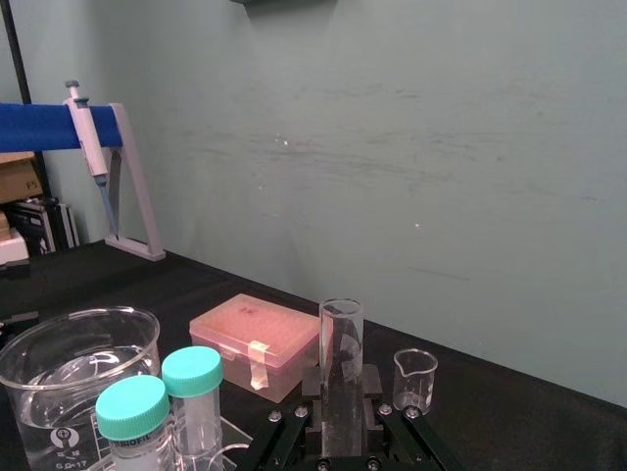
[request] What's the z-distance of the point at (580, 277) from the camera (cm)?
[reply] 60.4 cm.
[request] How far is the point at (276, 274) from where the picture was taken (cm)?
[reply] 100.7 cm.
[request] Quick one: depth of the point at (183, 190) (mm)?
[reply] 1138 mm.
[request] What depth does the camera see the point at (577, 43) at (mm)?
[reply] 533 mm.
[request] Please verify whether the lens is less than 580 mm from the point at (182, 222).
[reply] No.
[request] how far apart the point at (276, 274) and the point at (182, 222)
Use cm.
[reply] 38.2 cm.
